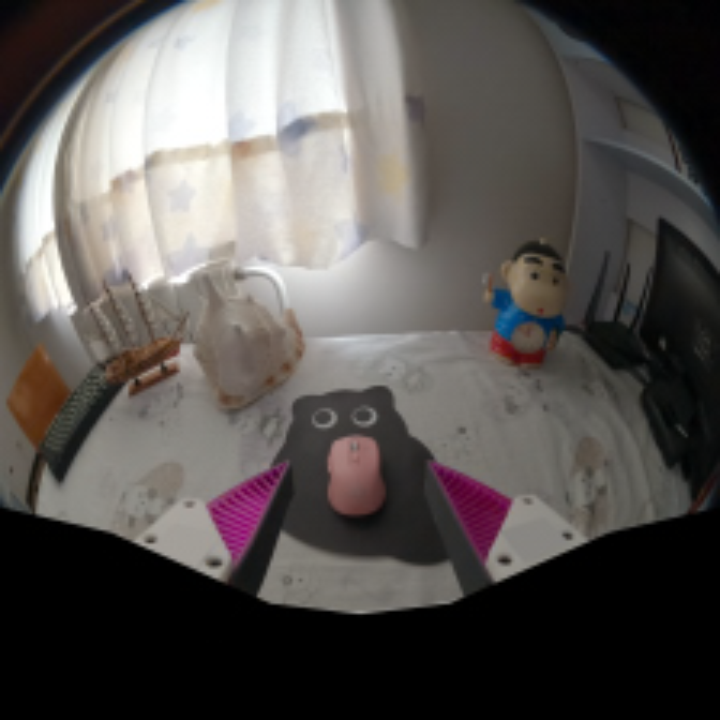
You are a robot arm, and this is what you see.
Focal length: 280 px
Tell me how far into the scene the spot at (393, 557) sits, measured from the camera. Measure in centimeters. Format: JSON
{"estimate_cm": 24.5}

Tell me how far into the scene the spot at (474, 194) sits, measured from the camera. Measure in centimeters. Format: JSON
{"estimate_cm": 54.5}

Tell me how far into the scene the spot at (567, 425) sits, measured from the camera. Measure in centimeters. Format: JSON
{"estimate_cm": 35.3}

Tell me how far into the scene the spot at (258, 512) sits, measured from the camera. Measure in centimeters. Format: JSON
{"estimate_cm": 9.4}

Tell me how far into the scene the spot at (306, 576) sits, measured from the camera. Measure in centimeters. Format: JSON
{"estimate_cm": 22.6}

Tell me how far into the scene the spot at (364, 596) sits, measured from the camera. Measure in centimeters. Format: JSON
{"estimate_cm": 21.0}

